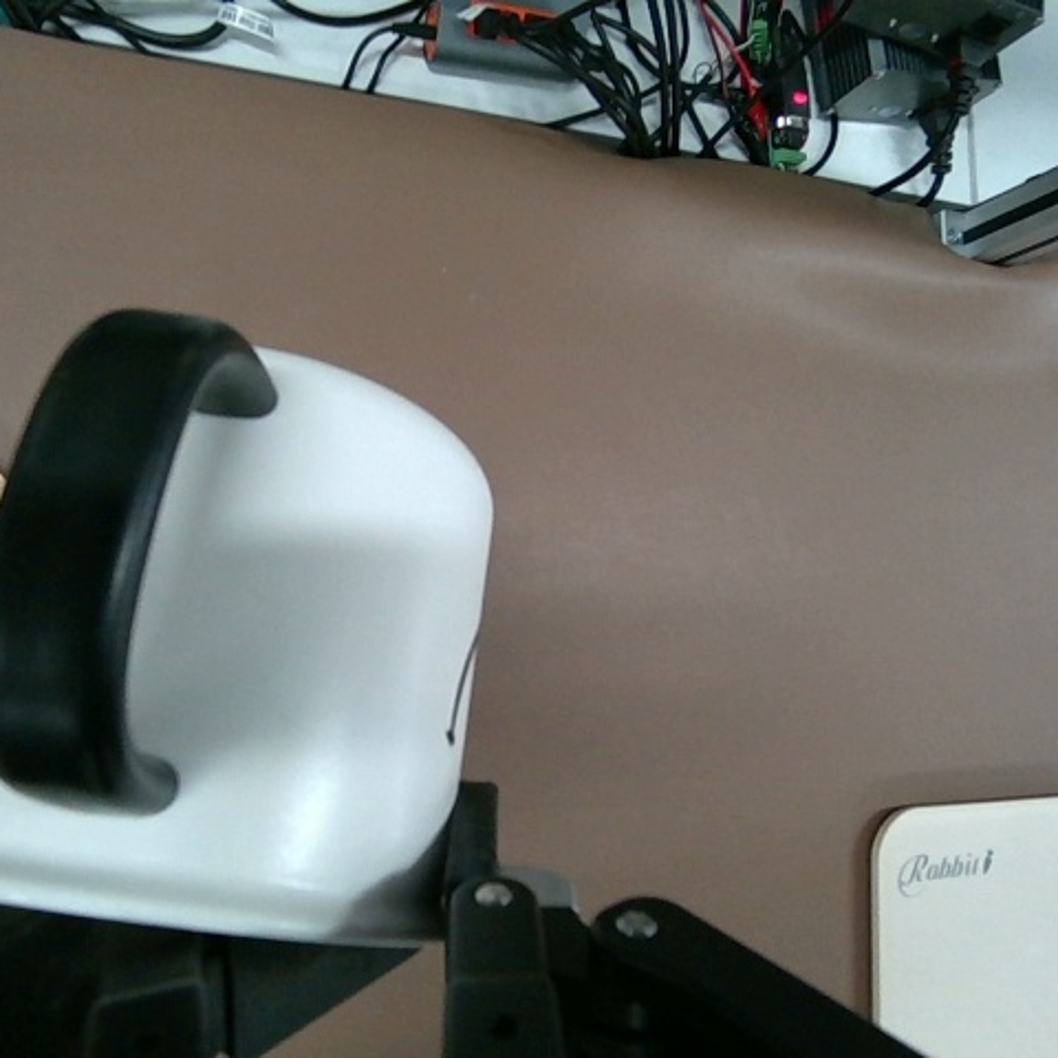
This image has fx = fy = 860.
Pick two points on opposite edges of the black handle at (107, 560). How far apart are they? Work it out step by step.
True span ≈ 5.3 cm
Opposite edges: (47, 799), (170, 316)
Span in the image = sqrt((170 - 47)^2 + (799 - 316)^2) = 498 px
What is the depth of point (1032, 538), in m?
0.646
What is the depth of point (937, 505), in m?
0.615
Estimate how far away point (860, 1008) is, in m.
0.562
